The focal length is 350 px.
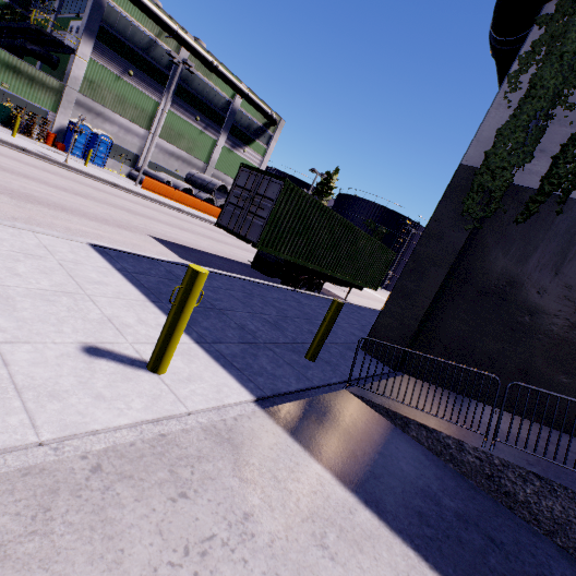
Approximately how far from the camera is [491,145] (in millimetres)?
7886

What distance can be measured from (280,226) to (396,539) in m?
9.89

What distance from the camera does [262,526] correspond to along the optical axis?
8.06 feet

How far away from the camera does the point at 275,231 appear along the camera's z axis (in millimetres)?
11727

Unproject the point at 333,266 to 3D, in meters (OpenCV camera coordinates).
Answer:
(1.96, -0.94, 15.58)

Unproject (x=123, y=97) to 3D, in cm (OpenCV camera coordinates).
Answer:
(-1537, -1772, 3213)

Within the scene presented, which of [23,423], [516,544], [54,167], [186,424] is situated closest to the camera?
[23,423]

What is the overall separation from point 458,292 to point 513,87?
4535mm

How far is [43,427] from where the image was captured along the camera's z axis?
2.32 meters

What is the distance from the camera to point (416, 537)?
3.12 meters

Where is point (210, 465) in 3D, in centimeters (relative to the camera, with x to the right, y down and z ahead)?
(-64, 143, 277)

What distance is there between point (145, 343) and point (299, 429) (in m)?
2.06

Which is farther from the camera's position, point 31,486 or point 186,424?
point 186,424

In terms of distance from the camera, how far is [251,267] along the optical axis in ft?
49.1

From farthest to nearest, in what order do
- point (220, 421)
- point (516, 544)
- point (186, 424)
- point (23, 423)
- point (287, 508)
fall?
1. point (516, 544)
2. point (220, 421)
3. point (186, 424)
4. point (287, 508)
5. point (23, 423)

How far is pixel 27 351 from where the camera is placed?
298cm

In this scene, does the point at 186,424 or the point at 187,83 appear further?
the point at 187,83

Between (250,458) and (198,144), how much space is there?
42016 mm

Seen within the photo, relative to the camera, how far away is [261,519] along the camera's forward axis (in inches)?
98.6

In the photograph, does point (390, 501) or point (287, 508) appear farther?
point (390, 501)

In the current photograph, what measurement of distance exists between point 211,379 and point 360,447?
1.96 meters

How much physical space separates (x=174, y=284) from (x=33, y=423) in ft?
15.5

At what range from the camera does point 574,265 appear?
23.7 feet
